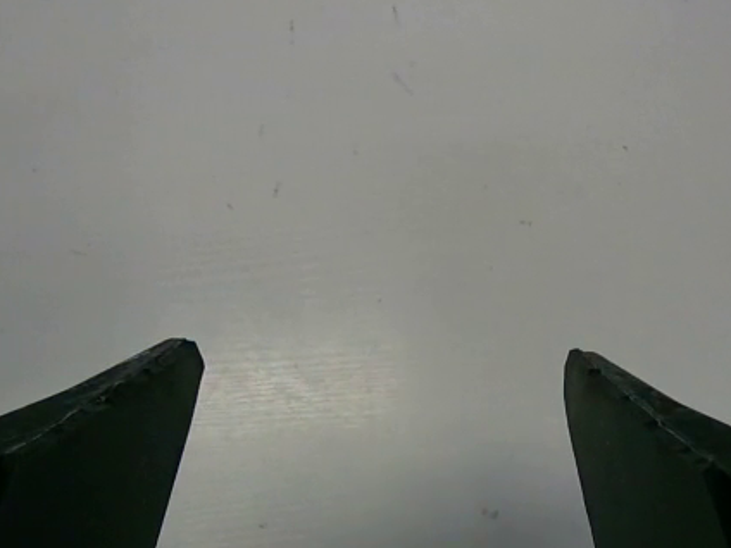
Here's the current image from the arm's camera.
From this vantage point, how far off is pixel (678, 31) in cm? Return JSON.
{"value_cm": 40.8}
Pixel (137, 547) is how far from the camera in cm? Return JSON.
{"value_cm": 12.1}
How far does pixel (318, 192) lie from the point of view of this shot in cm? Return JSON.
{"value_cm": 39.0}
